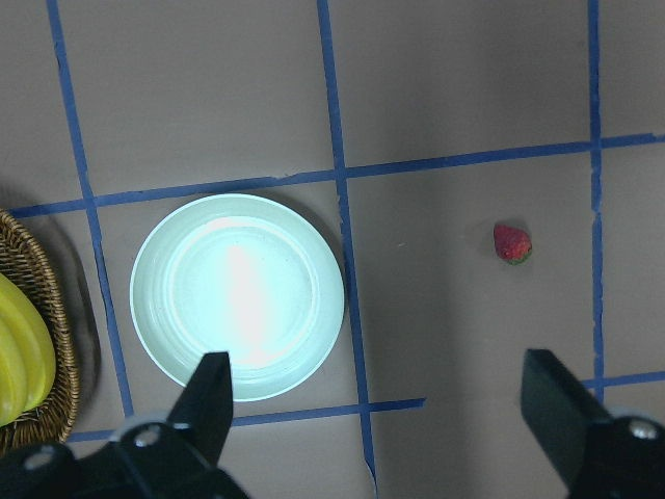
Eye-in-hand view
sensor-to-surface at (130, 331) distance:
47.9 cm.
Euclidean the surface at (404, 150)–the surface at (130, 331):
31.9 cm.
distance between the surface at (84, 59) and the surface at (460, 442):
51.7 cm.
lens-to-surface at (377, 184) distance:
45.6 cm.
